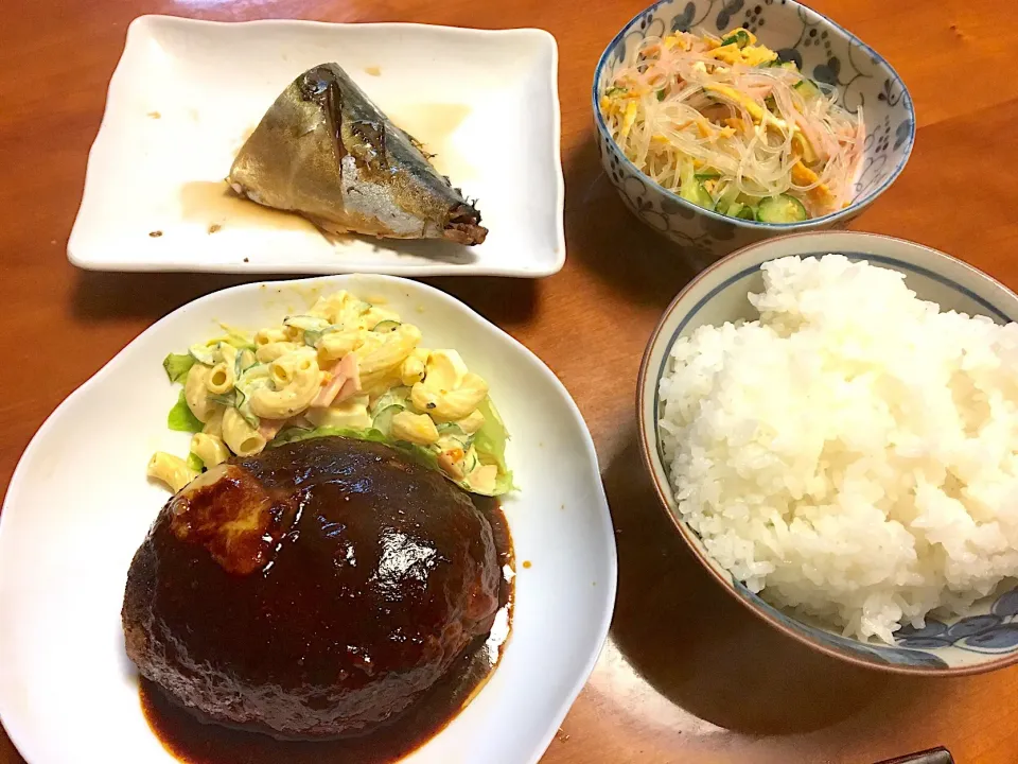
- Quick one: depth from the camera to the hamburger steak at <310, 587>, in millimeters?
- 297 millimeters
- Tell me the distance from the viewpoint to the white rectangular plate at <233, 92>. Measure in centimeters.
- 46.1 centimeters
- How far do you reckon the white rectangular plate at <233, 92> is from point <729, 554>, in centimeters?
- 31.9 centimeters
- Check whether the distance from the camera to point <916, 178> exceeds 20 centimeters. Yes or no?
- yes
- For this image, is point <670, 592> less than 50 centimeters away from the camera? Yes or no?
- yes
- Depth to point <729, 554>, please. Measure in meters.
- 0.298 meters
